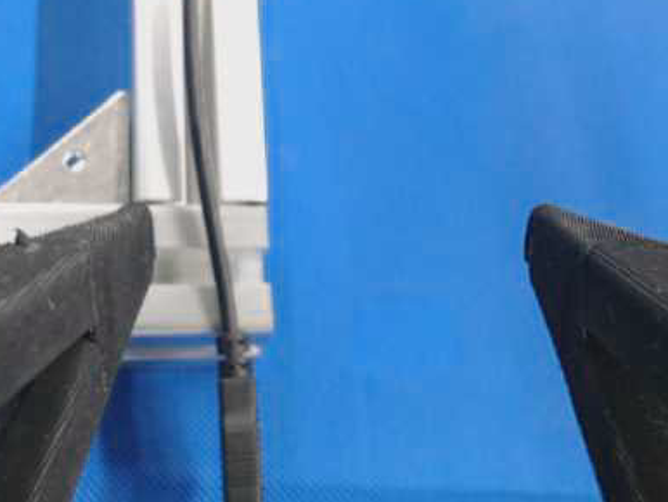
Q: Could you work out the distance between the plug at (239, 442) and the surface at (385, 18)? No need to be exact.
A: roughly 0.14 metres
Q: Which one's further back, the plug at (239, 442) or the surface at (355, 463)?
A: the surface at (355, 463)
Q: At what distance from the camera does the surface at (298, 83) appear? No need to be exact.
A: roughly 0.30 metres
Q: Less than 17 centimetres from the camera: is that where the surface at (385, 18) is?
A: no
